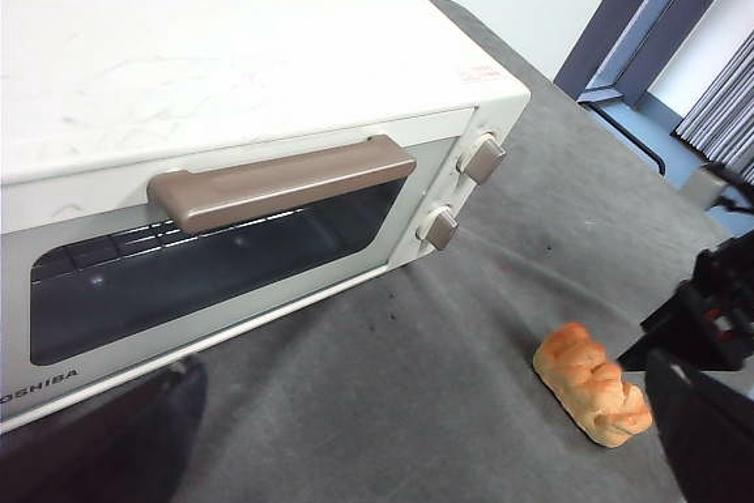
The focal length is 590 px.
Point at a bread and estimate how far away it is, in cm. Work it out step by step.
Position in the image: (592, 384)
Endpoints: (564, 411), (617, 364)
Span in pixels = sqrt((617 - 564)^2 + (411 - 364)^2) = 71 px
Real span: about 5.9 cm
Distance = focal length * real span / span in pixels = 590 * 5.9 / 71 = 49.0 cm
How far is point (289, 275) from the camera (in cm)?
39.6
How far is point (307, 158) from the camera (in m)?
0.284
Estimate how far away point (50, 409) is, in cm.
31.3
